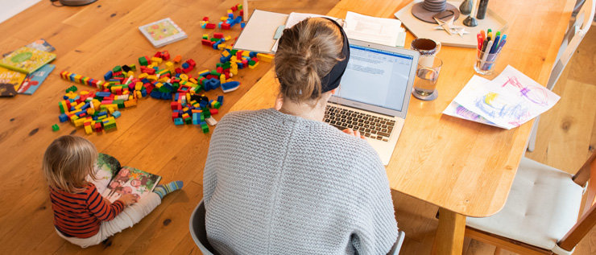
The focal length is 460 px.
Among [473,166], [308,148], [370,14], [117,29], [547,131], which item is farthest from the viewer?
[117,29]

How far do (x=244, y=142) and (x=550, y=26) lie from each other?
5.08 feet

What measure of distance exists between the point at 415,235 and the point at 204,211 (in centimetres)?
114

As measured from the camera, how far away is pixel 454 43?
1.87 metres

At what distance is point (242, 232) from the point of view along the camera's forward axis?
117cm

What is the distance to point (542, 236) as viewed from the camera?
1.56m

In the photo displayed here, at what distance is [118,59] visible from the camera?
3094 millimetres

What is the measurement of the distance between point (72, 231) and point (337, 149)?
55.4 inches

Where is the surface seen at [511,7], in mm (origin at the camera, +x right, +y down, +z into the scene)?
(958, -539, 2084)

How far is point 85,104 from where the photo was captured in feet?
8.93

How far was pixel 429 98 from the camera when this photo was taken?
5.35ft

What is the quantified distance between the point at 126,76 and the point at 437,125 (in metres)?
2.13

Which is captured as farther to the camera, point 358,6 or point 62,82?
point 62,82

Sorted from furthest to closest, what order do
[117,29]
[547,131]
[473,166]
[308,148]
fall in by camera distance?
[117,29]
[547,131]
[473,166]
[308,148]

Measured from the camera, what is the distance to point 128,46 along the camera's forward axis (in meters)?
3.21

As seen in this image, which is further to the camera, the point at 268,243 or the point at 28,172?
the point at 28,172

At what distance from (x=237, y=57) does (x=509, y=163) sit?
205 cm

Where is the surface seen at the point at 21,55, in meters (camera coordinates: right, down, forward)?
(-1.86, -0.49, 3.12)

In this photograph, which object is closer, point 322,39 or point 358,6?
point 322,39

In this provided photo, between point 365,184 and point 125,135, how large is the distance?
1.88 m

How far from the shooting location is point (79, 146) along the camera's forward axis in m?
1.79

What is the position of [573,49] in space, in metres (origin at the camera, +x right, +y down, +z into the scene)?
(1.11, -0.31, 1.86)

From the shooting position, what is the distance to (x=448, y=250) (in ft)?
4.63
